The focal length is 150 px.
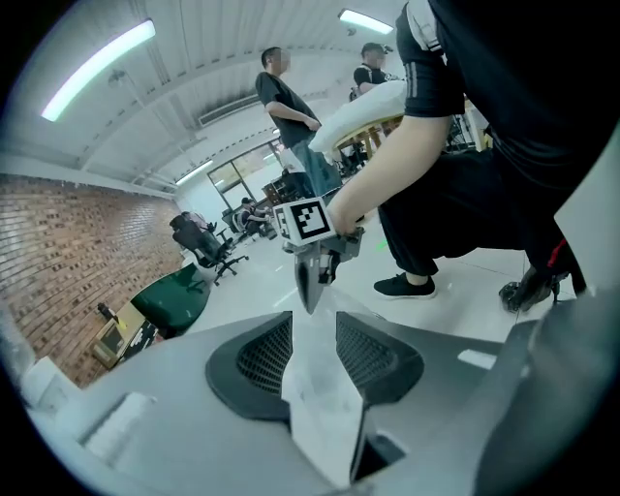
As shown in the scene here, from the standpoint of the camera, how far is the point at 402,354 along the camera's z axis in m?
0.048

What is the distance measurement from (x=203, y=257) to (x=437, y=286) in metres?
2.525

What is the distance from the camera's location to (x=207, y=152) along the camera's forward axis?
3.437 metres

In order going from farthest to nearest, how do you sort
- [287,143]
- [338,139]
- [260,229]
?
[260,229], [287,143], [338,139]

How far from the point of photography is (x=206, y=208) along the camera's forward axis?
4.277 m

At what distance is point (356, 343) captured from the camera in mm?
76

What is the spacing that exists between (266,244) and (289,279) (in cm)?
148.5

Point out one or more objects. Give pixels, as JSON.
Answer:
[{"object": "bag", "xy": [319, 387]}]

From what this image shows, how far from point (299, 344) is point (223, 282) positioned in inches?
75.50

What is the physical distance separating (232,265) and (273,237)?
94.2 cm

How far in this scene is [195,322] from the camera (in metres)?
1.353

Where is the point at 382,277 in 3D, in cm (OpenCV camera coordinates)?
(38.1, 18.5, 74.7)

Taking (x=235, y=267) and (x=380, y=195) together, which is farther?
(x=235, y=267)

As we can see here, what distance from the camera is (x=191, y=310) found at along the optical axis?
1.396 metres

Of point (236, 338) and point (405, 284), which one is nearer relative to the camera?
point (236, 338)

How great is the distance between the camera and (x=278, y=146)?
468.0 cm

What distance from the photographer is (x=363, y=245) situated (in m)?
1.087

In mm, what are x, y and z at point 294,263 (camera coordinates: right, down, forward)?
(-184, 199, 1427)
